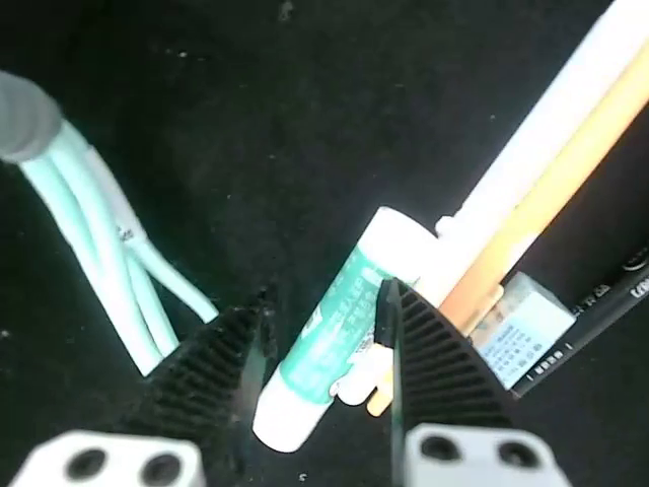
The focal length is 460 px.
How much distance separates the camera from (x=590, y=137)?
0.109 meters

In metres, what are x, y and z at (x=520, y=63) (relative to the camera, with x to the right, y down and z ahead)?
(0.047, -0.045, 0.115)

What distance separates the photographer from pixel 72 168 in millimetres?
110

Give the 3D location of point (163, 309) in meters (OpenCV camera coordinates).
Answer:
(-0.052, 0.020, 0.141)

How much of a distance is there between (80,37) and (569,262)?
147mm

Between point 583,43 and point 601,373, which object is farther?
point 601,373

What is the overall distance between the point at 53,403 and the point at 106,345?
0.034 metres

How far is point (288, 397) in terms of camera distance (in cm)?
14.0

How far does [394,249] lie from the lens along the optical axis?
123mm

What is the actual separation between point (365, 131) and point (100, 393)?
12.7 cm

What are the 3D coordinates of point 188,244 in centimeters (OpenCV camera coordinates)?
(-4.3, 0.0, 13.6)

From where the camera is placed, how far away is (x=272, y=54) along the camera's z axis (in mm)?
116

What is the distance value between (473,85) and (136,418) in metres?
0.108

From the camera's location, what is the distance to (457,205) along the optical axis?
0.130 metres

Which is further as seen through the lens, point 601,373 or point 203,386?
point 601,373

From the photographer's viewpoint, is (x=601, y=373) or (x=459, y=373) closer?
(x=459, y=373)

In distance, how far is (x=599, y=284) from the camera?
138mm

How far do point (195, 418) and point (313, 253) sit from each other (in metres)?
0.062

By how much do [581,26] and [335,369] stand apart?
0.111 metres

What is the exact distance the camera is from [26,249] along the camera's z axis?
13.8cm

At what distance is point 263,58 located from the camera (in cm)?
11.6
